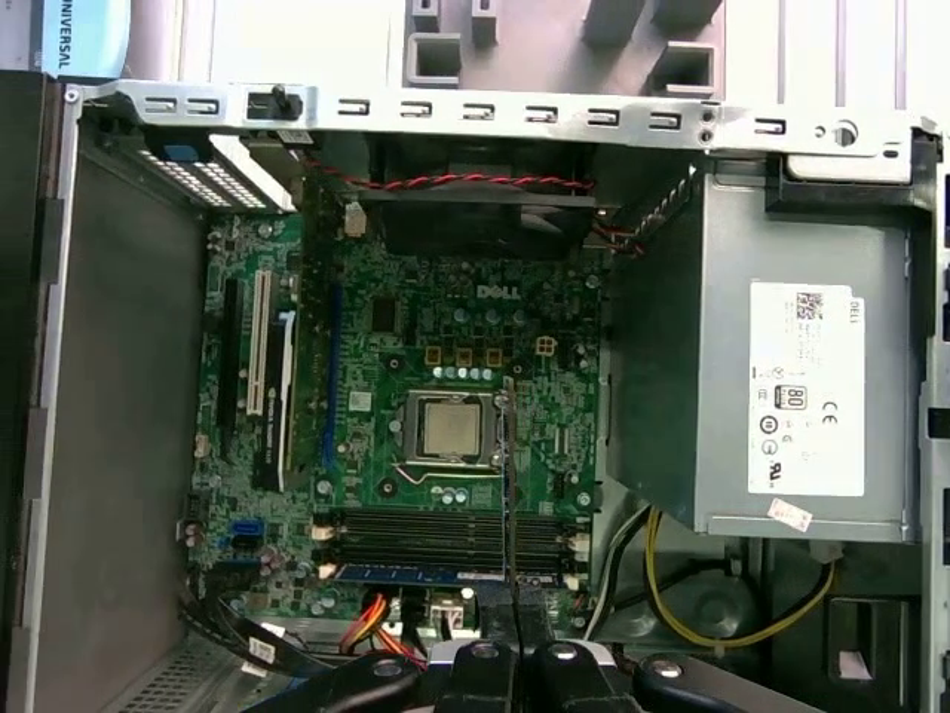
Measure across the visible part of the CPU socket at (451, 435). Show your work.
Physical size ≈ 4.5 cm
Opposite edges: (451, 391), (451, 467)
Size in pixels = 467 − 391 = 76 px
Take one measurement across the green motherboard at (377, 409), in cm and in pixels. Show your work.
Physical size ≈ 24.6 cm
Opposite edges: (199, 395), (601, 427)
Size in pixels = √((601 − 199)² + (427 − 395)²) = 403 px
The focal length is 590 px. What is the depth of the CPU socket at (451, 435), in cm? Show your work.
Distance = focal length × physical size / size in pixels = 590 × 4.5 / 76 = 34.9 cm
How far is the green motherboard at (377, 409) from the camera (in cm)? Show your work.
Distance = focal length × physical size / size in pixels = 590 × 24.6 / 403 = 36.0 cm
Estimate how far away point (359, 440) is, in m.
0.356
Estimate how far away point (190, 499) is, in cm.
34.6
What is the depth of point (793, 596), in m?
0.314
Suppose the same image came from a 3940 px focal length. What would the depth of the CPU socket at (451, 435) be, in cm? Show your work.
Distance = focal length × physical size / size in pixels = 3940 × 4.5 / 76 = 233.3 cm
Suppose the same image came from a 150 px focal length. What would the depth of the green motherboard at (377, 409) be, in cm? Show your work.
Distance = focal length × physical size / size in pixels = 150 × 24.6 / 403 = 9.2 cm
